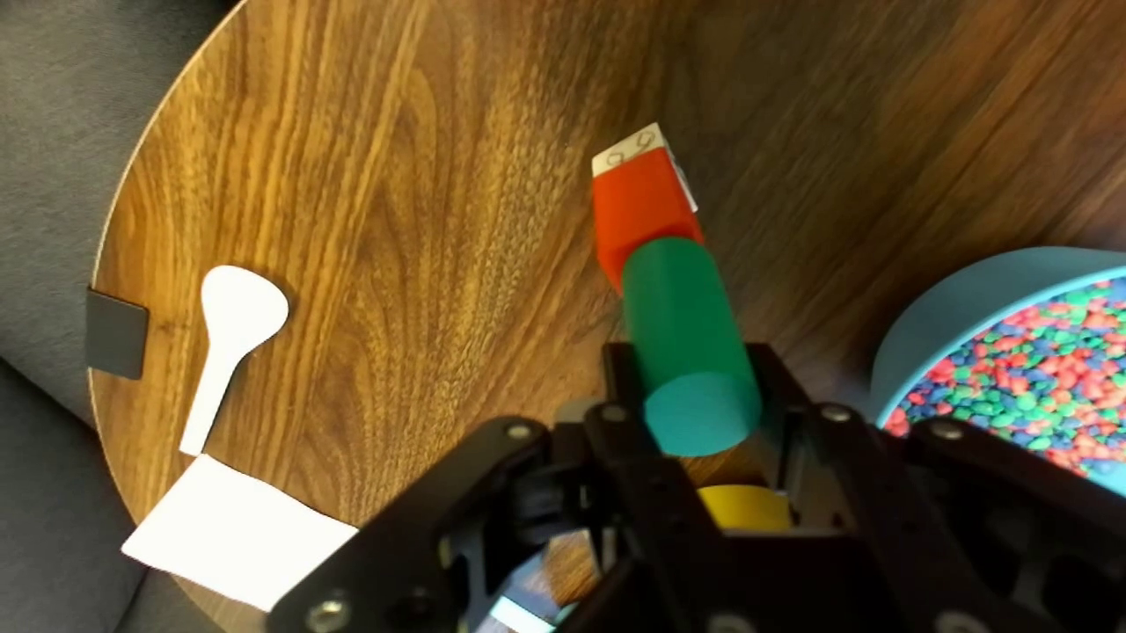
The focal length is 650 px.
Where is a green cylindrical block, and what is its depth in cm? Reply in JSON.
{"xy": [698, 376], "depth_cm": 14.0}
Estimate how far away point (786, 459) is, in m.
0.135
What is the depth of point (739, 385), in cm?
14.2
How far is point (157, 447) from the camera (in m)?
0.367
